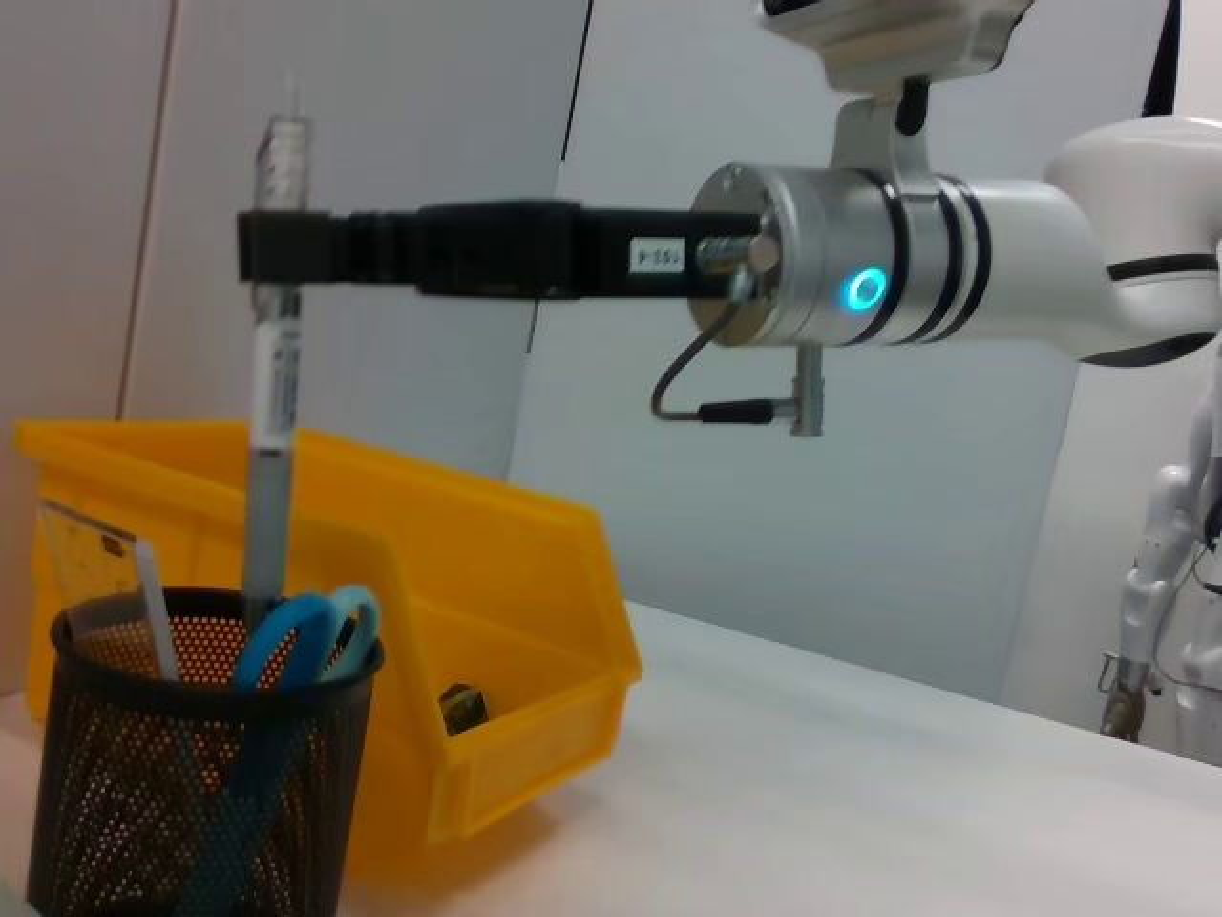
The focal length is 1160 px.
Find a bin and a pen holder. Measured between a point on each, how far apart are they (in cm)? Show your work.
Bin: at (489, 574), depth ~ 49.9 cm
Pen holder: at (197, 797), depth ~ 27.2 cm
Difference in the image plane ~ 5.5 cm
Depth difference = 49.9 - 27.2 = 22.7 cm
Straight-line distance = sqrt(difference in the image plane**2 + depth difference**2) = sqrt(5.5**2 + 22.7**2) = 23.4 cm
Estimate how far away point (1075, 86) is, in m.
0.793
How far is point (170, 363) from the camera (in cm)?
53.3
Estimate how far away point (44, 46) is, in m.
0.434
